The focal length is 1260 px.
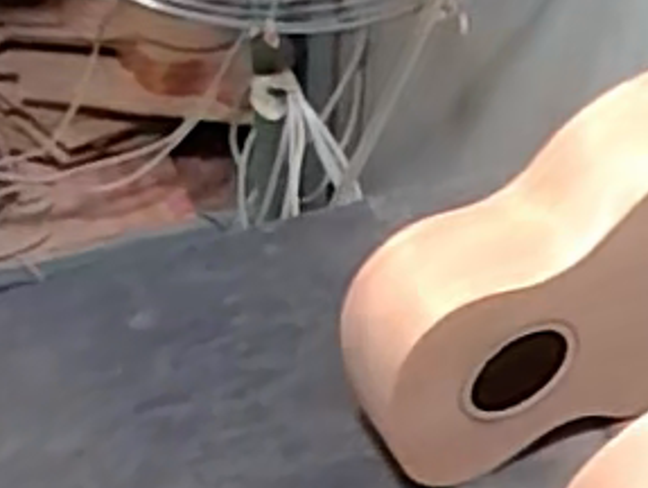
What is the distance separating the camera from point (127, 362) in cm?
88.9

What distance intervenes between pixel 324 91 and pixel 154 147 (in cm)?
27.6

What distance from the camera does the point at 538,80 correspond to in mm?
1473

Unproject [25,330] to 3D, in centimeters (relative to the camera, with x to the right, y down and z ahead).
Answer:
(-21.6, 6.3, 90.4)

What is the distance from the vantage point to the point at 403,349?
2.299 feet

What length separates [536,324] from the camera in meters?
0.730

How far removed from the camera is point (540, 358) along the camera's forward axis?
757mm

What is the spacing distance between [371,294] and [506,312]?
7.8 centimetres

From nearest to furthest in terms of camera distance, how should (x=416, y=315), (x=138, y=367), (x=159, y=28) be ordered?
(x=416, y=315)
(x=138, y=367)
(x=159, y=28)

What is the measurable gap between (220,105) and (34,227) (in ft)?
1.105

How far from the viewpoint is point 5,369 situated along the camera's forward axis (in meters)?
0.870

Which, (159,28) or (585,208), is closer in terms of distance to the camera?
(585,208)

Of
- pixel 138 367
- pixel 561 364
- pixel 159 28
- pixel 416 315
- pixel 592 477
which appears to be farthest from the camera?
pixel 159 28

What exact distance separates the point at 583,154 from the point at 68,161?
1.302 m

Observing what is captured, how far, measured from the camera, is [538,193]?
729 millimetres

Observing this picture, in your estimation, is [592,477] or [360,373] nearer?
[592,477]

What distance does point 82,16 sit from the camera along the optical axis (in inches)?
74.58

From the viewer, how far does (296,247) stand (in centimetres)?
97.8

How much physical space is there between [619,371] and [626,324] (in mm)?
42

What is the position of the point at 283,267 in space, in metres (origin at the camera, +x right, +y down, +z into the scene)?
(-0.031, 0.018, 0.962)

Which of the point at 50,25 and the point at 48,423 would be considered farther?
the point at 50,25

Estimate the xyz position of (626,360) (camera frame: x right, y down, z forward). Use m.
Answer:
(0.190, 0.073, 0.796)

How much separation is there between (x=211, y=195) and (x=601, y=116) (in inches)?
54.43
